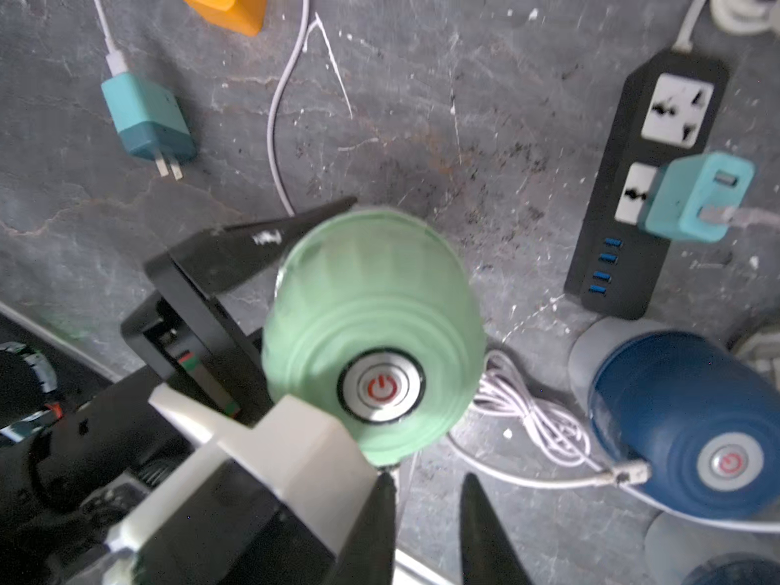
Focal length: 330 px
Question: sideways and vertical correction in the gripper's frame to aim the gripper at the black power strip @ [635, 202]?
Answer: right by 13.4 centimetres, then up by 4.2 centimetres

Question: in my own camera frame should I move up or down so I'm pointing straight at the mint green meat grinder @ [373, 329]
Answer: up

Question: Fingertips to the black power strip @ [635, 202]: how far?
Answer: about 21.4 centimetres

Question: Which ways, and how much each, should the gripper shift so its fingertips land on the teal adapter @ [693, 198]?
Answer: right by 13.8 centimetres, then up by 5.3 centimetres, then forward by 11.8 centimetres

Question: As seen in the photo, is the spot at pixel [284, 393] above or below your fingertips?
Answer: above

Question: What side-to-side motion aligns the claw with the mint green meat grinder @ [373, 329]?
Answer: left by 1.8 centimetres

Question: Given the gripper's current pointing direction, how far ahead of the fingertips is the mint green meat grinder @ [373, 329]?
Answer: about 2.3 centimetres

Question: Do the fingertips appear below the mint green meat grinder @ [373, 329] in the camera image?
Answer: yes

